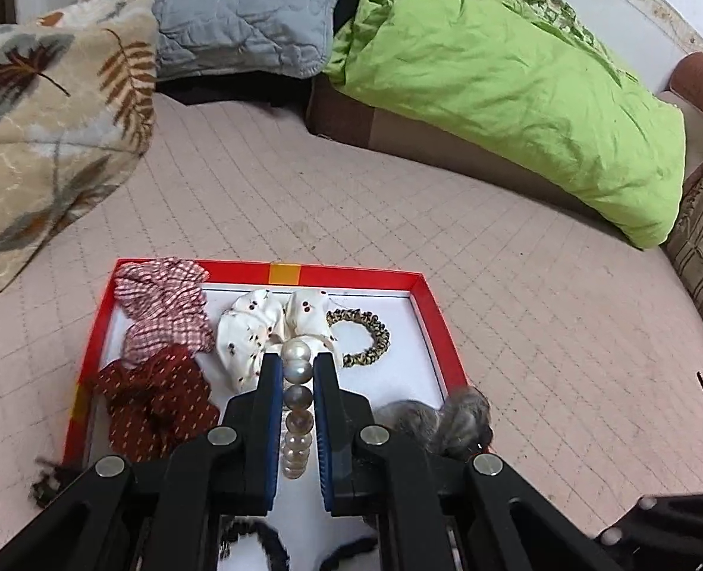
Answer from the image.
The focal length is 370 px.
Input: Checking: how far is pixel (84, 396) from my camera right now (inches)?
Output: 7 in
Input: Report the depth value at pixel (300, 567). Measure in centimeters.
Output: 17 cm
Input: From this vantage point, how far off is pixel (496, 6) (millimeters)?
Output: 435 mm
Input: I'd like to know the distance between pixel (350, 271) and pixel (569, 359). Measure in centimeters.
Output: 27 cm
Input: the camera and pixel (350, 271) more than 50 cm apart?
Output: no
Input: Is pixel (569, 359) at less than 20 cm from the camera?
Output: no
